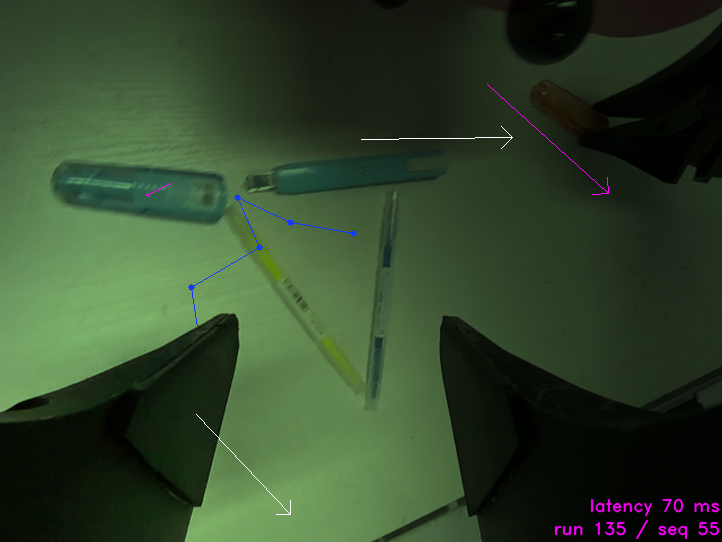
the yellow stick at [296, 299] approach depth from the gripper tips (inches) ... 3
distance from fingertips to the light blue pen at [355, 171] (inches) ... 6
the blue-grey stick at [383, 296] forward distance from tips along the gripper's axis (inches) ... 4
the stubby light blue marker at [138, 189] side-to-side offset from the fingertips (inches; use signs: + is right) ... -4
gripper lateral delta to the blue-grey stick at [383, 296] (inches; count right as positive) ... 1
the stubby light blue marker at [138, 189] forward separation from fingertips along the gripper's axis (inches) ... 4
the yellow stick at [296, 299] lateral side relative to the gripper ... left
